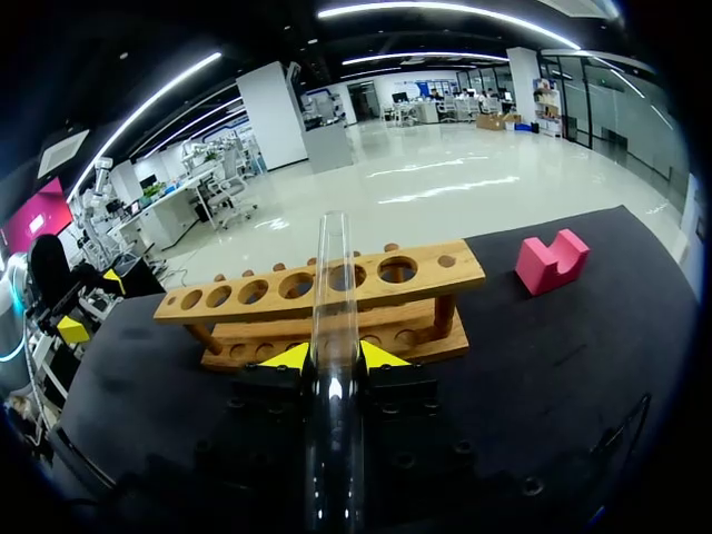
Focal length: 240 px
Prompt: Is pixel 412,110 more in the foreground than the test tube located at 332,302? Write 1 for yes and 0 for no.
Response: 0

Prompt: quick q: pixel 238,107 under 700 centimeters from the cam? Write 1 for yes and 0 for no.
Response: 1

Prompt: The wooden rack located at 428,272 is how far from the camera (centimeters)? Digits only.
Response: 11.8

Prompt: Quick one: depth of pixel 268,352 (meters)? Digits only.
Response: 0.186

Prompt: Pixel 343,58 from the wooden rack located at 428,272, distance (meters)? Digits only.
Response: 6.272

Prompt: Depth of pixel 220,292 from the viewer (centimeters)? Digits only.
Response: 15.4

